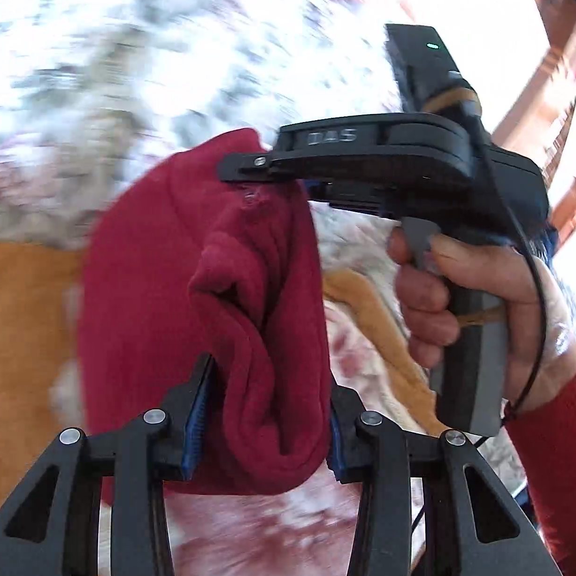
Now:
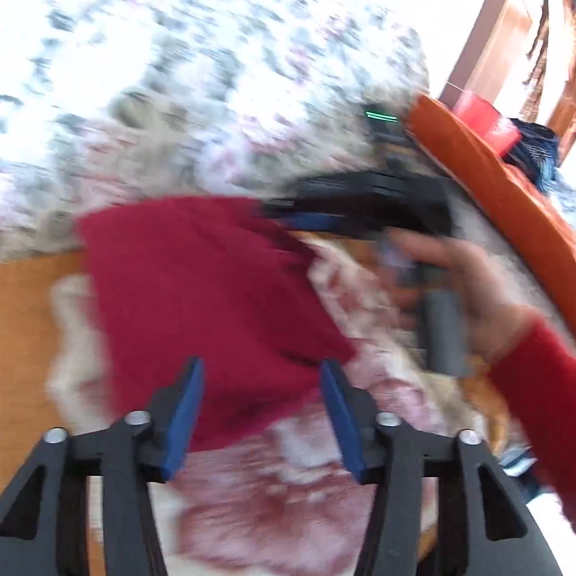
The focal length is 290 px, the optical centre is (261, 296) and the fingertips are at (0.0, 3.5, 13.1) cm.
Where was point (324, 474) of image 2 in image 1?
[316, 521]
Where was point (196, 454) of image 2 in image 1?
[199, 496]
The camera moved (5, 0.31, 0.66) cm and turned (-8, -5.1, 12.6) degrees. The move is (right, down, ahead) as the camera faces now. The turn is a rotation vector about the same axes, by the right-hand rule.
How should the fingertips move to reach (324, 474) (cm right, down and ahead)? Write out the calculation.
In image 1: (316, 521)
Lens distortion: too large to triangulate
Depth ~ 19.9 cm
Right of the camera ~ 5.1 cm
Down from the camera ~ 14.4 cm
Offset = (right, down, depth) - fingertips = (5.1, 14.4, 19.9) - (0.0, 3.5, 13.1) = (5.1, 10.9, 6.8) cm
Between the fingers? no
